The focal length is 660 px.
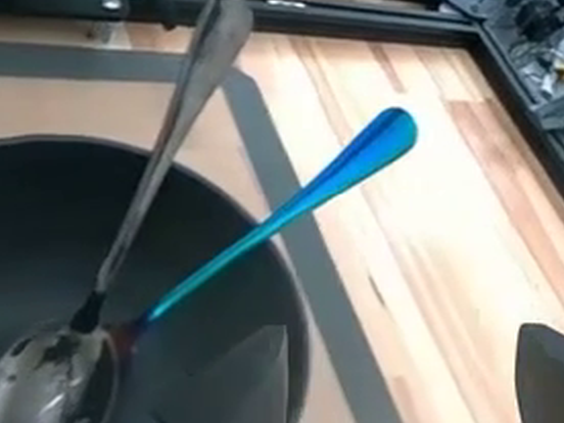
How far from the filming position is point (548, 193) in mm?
484

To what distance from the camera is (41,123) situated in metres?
0.35

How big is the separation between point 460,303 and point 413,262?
37 millimetres

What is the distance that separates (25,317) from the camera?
0.27 metres

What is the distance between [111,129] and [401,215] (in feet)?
0.58

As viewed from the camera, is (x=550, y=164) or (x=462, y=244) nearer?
(x=462, y=244)

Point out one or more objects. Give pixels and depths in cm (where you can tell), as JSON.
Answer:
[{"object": "blue-handled utensil", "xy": [291, 203]}, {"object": "silver spoon", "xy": [139, 217], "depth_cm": 25.0}]

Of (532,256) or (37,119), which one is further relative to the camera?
(532,256)

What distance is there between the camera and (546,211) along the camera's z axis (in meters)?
0.47

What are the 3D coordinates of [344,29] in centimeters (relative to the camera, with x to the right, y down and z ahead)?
(4.8, -13.5, 49.6)

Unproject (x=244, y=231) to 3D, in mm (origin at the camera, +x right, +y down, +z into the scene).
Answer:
(-14, 8, 263)

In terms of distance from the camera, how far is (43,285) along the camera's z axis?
0.889 feet

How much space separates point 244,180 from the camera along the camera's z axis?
37.8 centimetres

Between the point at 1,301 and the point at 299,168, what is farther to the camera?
the point at 299,168

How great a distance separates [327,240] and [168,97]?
4.90 inches

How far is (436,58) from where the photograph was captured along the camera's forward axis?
0.54m

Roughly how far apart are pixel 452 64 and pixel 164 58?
0.811ft

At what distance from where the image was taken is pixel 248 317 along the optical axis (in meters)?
0.26
